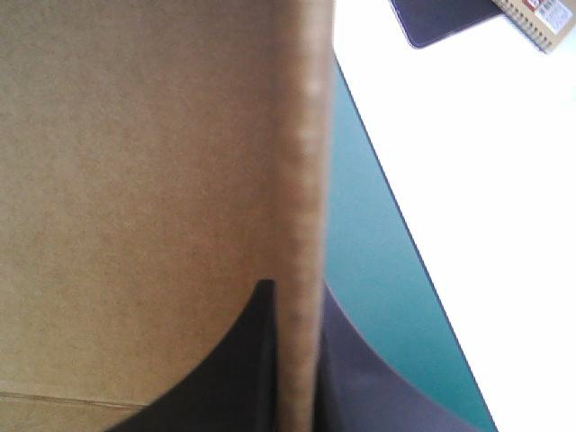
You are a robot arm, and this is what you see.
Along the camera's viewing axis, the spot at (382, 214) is 31 centimeters out.
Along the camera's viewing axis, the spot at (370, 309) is 31 centimeters out.
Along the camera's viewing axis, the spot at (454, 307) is 32 centimeters out.
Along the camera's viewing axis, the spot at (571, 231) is 33 centimeters out.
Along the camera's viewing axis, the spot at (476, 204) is 32 centimeters out.
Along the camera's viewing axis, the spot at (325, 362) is 8 centimeters out.
